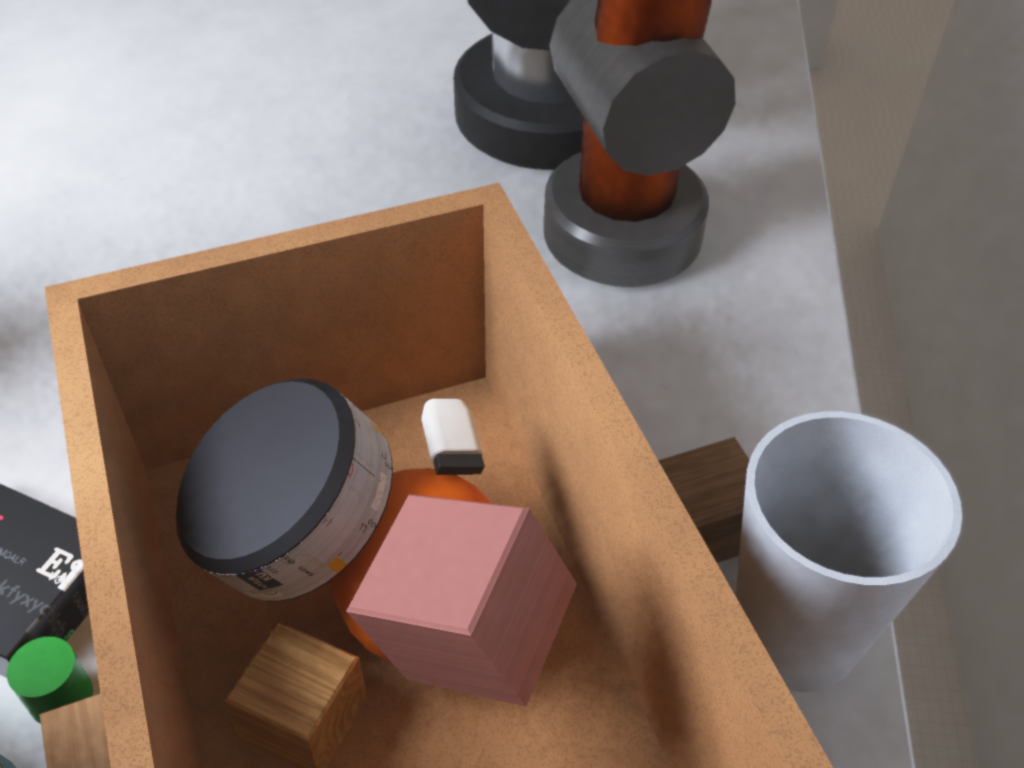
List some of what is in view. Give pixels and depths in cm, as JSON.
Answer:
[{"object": "block", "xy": [465, 597], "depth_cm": 35.3}, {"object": "cup", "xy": [843, 524], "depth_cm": 47.1}]

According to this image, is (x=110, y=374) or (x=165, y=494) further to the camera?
(x=165, y=494)

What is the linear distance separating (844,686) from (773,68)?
466 millimetres

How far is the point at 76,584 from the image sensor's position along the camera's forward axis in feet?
1.569

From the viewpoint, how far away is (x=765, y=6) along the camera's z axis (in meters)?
0.834

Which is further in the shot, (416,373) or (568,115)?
(568,115)

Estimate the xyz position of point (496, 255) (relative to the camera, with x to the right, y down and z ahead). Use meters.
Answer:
(-0.007, -0.058, 0.499)

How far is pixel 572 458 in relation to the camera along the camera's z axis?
18.39 inches

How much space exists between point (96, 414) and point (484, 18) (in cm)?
34.1

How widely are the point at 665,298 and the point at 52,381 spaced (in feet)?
1.097

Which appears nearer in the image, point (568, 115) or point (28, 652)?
point (28, 652)

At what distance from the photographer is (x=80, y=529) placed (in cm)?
38.2

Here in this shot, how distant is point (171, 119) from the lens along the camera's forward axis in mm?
736

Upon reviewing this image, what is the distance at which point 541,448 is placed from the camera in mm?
513

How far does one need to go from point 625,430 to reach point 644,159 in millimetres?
207

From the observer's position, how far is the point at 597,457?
433 mm

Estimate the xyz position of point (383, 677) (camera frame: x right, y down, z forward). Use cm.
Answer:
(-5.5, 12.5, 47.3)

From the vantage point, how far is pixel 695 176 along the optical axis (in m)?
0.646
